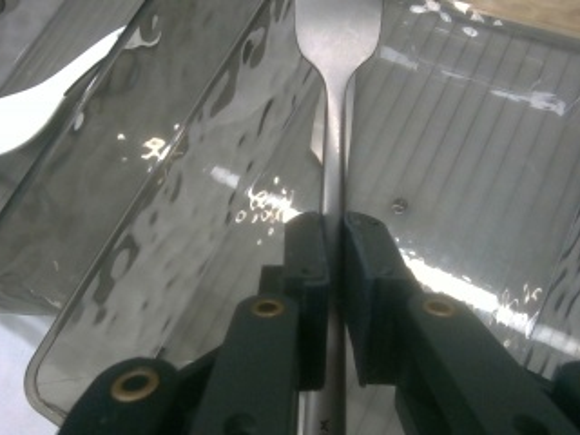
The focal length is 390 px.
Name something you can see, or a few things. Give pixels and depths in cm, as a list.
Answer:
- metal utensil (334, 109): 11.4 cm

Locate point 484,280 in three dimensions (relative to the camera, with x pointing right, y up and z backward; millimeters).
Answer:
(89, -29, -178)

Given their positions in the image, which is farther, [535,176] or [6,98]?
[6,98]

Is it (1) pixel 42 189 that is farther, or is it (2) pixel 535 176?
(2) pixel 535 176

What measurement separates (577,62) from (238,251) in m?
0.20

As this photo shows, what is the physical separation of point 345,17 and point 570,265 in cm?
13.7

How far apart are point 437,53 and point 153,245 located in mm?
182

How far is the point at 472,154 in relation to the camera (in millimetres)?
197

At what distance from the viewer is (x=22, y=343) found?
21.1 centimetres

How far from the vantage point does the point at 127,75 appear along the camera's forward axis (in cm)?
16.8

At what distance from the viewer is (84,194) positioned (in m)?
0.17

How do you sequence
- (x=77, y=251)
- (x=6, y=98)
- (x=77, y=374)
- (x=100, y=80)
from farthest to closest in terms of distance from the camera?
(x=6, y=98), (x=77, y=251), (x=100, y=80), (x=77, y=374)

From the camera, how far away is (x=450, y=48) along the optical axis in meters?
0.22

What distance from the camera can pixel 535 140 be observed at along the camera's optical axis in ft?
0.64

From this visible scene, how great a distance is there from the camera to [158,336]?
18.6 centimetres

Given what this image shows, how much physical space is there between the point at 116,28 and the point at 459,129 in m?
0.23

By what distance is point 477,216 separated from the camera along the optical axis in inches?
7.40

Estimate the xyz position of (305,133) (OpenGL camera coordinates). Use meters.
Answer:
(0.008, 0.046, -0.215)
